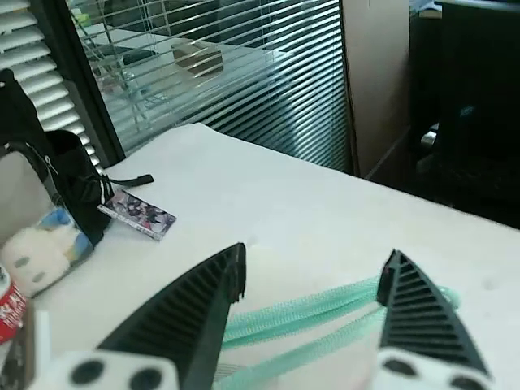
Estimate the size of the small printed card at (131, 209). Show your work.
Real span: about 9.9 cm
Edge pixels: (110, 199), (168, 229)
Span in the image = sqrt((168 - 110)^2 + (229 - 199)^2) = 65 px
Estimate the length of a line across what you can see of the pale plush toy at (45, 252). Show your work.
Real span: about 7.3 cm
Edge pixels: (28, 227), (61, 274)
Span in the image = sqrt((61 - 28)^2 + (274 - 227)^2) = 57 px
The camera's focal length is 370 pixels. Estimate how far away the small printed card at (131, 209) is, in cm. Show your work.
Depth = focal length * real span / span in the image = 370 * 9.9 / 65 = 56.4 cm
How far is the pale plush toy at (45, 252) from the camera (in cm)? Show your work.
Depth = focal length * real span / span in the image = 370 * 7.3 / 57 = 47.4 cm
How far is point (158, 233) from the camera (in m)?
0.51
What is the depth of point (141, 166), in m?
0.67
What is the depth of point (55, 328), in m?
0.42
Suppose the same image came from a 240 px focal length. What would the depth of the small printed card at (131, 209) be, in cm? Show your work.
Depth = focal length * real span / span in the image = 240 * 9.9 / 65 = 36.6 cm
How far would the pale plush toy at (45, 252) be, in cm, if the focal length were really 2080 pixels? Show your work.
Depth = focal length * real span / span in the image = 2080 * 7.3 / 57 = 266.4 cm
